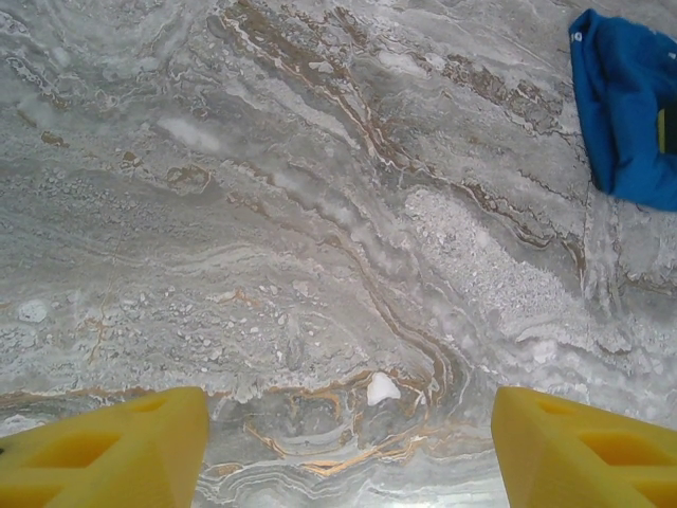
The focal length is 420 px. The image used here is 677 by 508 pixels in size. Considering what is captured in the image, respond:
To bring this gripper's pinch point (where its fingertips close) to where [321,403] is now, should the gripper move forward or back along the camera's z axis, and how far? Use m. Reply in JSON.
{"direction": "forward", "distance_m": 0.133}

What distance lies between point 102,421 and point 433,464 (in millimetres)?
218

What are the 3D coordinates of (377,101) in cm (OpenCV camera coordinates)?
(2.2, -10.3, 27.7)

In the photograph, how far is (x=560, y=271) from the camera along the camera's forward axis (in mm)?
314

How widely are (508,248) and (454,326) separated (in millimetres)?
76

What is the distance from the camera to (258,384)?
0.215m

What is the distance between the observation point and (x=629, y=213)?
361mm

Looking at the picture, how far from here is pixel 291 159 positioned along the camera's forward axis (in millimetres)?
245

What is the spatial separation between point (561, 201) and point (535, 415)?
0.299 meters

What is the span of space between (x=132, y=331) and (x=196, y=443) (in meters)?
0.129

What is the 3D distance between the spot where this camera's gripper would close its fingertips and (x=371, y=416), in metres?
0.154

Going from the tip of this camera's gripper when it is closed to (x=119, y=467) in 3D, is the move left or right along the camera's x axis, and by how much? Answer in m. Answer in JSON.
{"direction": "left", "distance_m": 0.034}

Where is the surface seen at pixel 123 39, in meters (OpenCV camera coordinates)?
(-0.118, -0.115, 0.220)

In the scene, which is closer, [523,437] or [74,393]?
[523,437]

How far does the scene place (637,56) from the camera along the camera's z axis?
0.345m

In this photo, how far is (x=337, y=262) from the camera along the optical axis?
0.804ft

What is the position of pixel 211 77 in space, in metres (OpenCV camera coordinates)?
(-0.076, -0.101, 0.236)

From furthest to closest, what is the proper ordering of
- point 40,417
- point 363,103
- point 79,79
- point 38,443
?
point 363,103, point 79,79, point 40,417, point 38,443

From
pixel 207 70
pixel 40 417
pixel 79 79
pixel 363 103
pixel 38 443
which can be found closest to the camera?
pixel 38 443

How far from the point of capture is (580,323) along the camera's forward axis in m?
0.313

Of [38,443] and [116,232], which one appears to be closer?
[38,443]

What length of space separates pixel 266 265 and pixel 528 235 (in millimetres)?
198

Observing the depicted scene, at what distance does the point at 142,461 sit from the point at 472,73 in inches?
13.05

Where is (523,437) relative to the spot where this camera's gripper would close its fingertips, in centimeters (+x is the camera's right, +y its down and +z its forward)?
(3.3, 0.0, -1.4)

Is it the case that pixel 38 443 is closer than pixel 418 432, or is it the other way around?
pixel 38 443

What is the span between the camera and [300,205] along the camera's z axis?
243 mm

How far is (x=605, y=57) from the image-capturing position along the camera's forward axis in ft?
1.153
